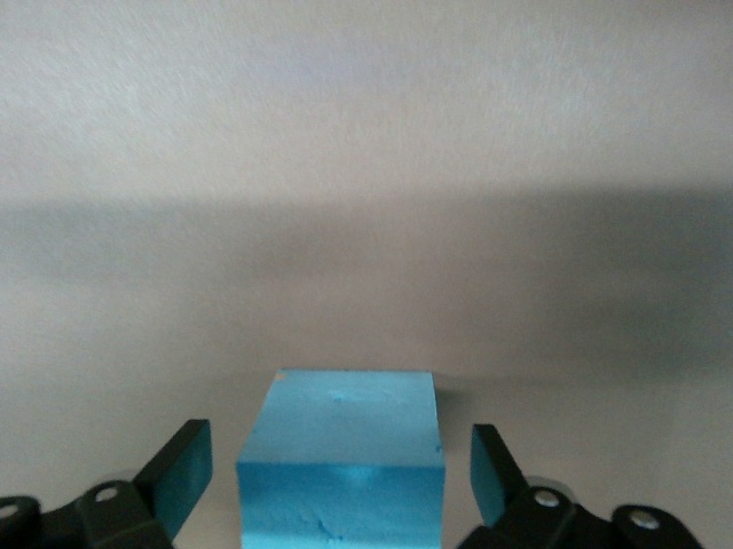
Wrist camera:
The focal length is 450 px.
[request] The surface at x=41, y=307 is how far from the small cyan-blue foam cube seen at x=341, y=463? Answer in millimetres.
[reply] About 137 millimetres
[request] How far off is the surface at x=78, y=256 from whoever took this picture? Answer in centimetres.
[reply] About 16.7 centimetres
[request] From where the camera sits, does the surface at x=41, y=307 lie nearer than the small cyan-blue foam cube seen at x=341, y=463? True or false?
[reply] False
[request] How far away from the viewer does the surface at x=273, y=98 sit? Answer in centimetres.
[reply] About 15.0 centimetres
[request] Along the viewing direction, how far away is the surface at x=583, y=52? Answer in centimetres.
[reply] About 14.4 centimetres
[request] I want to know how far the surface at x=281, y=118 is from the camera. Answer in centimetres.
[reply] About 15.2 centimetres
